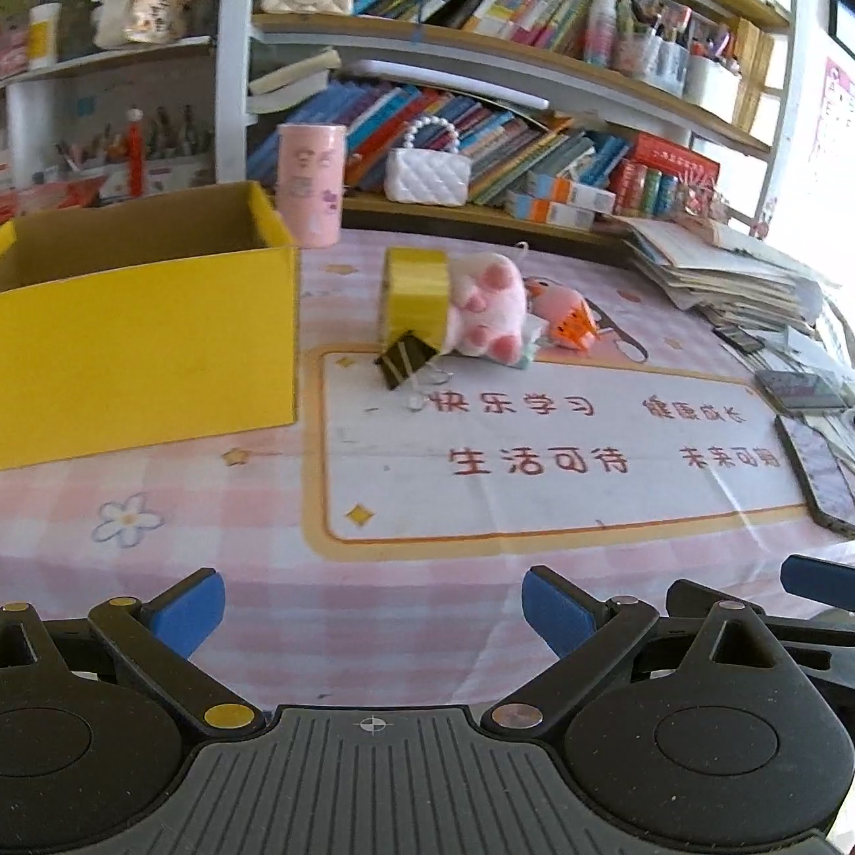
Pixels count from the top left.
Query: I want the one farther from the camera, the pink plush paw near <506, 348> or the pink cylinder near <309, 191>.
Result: pink cylinder
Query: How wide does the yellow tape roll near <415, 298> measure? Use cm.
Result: 4.7
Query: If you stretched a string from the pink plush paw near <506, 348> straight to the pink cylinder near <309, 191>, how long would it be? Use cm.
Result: 35.1
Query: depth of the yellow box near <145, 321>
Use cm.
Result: 24.4
